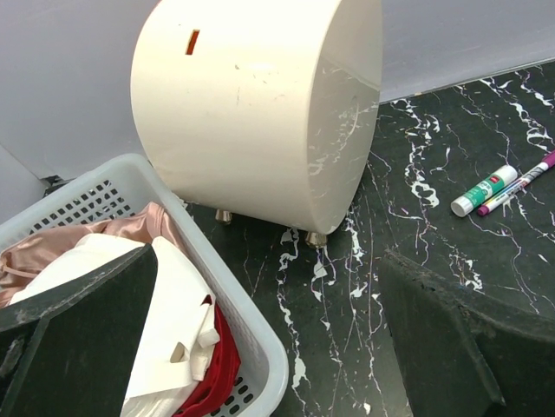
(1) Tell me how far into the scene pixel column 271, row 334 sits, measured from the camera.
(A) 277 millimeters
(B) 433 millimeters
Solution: A
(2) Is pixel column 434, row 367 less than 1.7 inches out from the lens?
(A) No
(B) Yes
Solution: A
